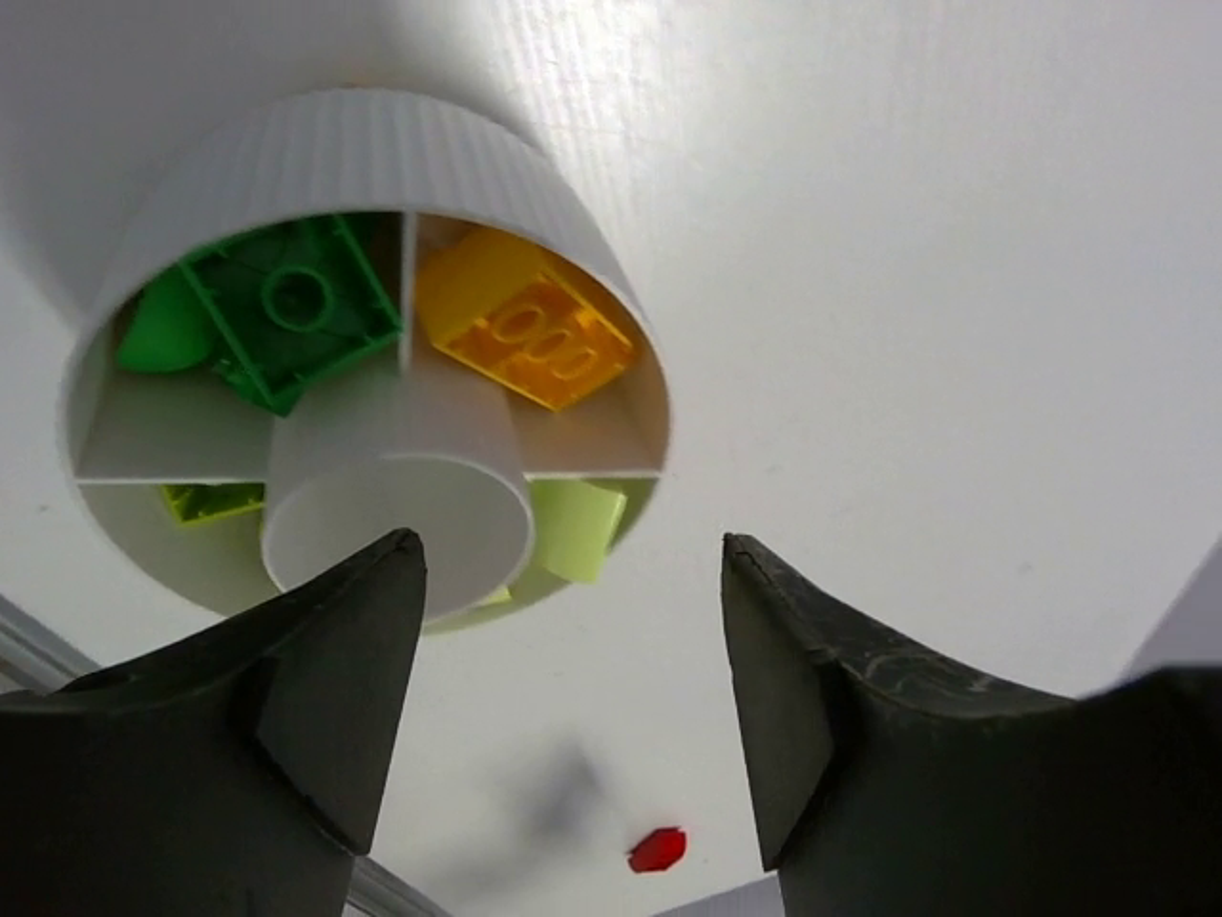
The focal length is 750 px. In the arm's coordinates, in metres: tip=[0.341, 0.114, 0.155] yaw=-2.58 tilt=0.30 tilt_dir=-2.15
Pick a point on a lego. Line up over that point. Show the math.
Lego: pixel (506, 306)
Spot straight below the gripper: (512, 370)
Error right in the image ≈ 0.000 m
Error up in the image ≈ 0.022 m
Image right, in the arm's axes = (cos(yaw), sin(yaw)) = (cos(-2.58), sin(-2.58)) = (-0.846, -0.533)
Image up, in the arm's axes = (-sin(yaw), cos(yaw)) = (0.533, -0.846)
Move = error right × image right + error up × image up = 0.000 × (-0.846, -0.533) + 0.022 × (0.533, -0.846) = (0.012, -0.019) m
Target = tip + move = (0.341, 0.114) + (0.012, -0.019) = (0.353, 0.095) m
Distance to move = √(0.012² + (-0.019)²) = 0.022 m
Lined up to begin with (within 0.02 m)? 0.022 ≥ 0.02, so no
